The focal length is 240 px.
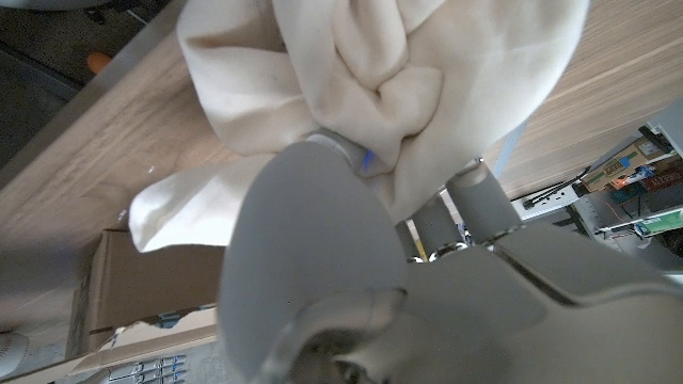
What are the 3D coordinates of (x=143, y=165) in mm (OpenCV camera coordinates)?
(-143, -25, 169)

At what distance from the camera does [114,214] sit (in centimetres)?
21.3

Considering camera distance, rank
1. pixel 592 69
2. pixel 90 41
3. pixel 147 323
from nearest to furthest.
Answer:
pixel 147 323, pixel 592 69, pixel 90 41

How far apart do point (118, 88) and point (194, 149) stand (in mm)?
53

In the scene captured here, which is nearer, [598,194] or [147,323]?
[147,323]

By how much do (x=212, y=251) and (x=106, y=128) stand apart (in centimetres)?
18.9

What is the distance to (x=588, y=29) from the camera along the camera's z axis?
164 mm

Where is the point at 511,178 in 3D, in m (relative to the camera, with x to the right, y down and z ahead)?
(0.308, -0.042, 0.431)

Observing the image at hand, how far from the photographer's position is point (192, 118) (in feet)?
0.477

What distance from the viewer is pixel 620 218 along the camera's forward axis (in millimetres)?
1618

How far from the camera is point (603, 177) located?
56.04 inches

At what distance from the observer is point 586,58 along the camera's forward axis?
7.51 inches

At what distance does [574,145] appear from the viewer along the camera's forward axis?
366 millimetres

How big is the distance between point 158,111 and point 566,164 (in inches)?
24.36

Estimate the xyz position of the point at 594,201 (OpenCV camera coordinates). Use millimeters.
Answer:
(1888, -20, 1770)

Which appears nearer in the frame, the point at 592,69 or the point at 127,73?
the point at 127,73

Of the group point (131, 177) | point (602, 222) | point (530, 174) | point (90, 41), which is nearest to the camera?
point (131, 177)

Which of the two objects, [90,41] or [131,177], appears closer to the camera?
[131,177]

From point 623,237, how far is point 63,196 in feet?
8.413

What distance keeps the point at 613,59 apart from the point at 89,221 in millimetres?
472

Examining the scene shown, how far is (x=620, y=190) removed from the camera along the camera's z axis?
65.00 inches

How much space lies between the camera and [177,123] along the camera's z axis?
14.6 centimetres

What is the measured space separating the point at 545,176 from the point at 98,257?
2.303 ft
